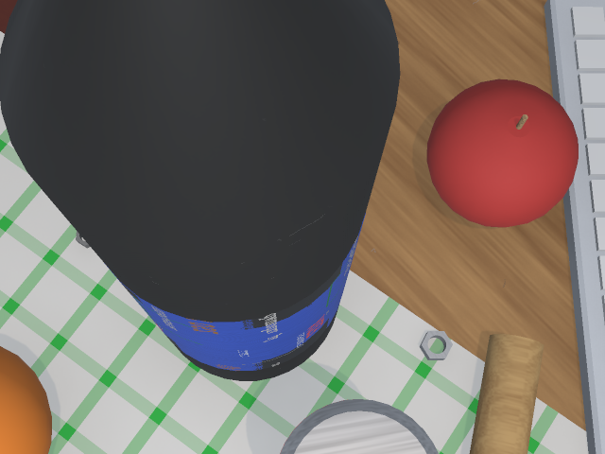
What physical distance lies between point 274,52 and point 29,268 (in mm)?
297

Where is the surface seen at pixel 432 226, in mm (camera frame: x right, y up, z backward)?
(65, 0, -422)

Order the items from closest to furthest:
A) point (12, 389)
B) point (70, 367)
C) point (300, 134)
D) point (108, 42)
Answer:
1. point (108, 42)
2. point (300, 134)
3. point (12, 389)
4. point (70, 367)

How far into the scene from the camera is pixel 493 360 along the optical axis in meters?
0.38

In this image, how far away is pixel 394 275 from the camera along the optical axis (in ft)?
1.36

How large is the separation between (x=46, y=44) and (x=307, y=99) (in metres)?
0.05

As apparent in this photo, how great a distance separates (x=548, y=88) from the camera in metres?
0.44

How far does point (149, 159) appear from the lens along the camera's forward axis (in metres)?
0.16

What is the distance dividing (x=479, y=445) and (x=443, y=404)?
3.0 centimetres

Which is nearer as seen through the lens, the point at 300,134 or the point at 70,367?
the point at 300,134

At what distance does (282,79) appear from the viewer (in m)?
0.15

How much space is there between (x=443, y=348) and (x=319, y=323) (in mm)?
102

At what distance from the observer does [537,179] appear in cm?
36.9

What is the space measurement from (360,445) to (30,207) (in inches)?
9.20

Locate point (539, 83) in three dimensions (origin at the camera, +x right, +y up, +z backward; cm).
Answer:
(12.4, 7.5, -44.5)

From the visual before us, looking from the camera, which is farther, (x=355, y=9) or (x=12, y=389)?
(x=12, y=389)

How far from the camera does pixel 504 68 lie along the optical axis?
1.468 feet

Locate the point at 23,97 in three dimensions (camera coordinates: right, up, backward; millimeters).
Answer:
(-55, 26, -168)

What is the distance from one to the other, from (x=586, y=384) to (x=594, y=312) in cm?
3.3

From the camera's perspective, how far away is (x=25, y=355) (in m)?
0.40

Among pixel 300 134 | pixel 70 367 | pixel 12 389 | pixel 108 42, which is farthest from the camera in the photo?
pixel 70 367

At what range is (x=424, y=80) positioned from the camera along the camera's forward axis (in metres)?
0.45

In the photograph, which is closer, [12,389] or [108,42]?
[108,42]
